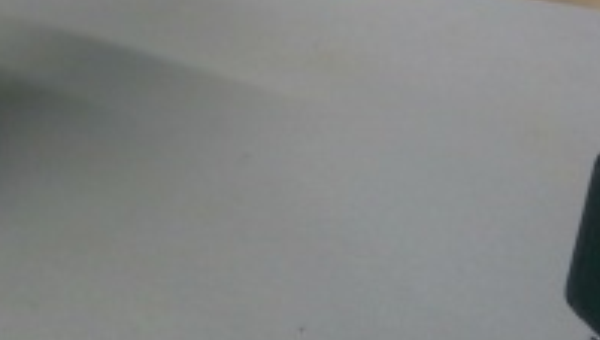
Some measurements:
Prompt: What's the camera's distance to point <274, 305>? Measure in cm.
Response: 20.7 centimetres

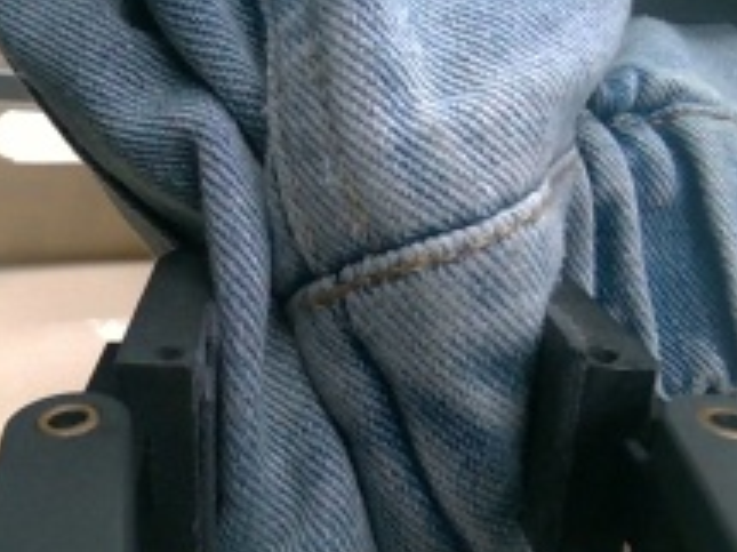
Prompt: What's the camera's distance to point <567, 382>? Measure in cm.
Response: 7.9 centimetres

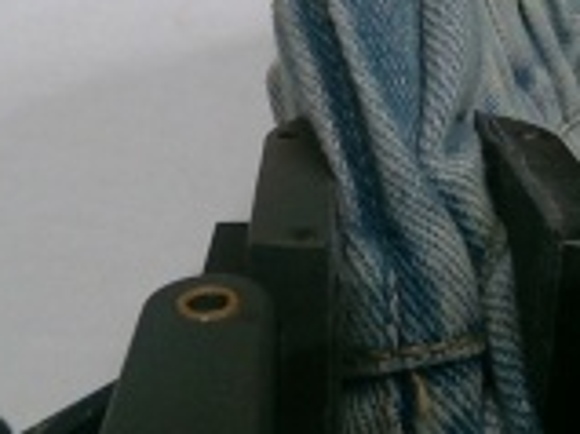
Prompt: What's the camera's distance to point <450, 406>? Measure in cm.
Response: 8.9 centimetres

